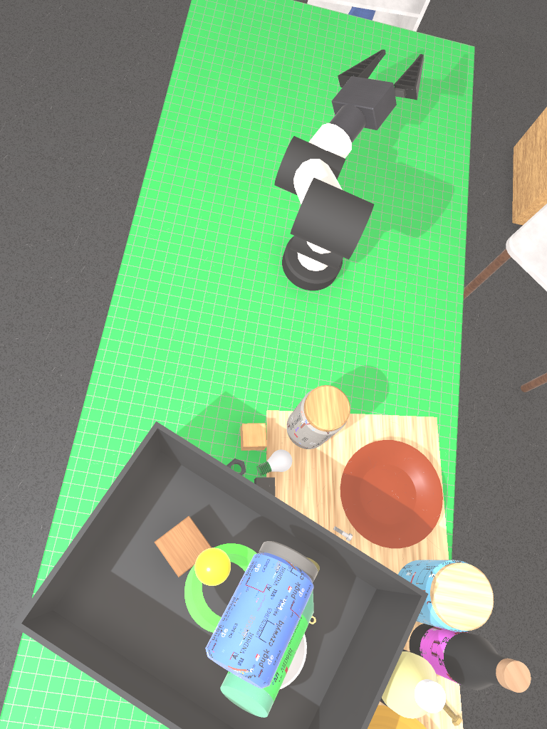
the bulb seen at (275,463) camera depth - 85 cm.
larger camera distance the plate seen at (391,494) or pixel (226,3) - Pixel (226,3).
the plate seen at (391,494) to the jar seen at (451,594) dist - 19 cm.
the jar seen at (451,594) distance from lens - 73 cm.
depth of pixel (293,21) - 116 cm.
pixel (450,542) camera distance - 89 cm.
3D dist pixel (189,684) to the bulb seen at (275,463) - 31 cm.
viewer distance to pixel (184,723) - 63 cm.
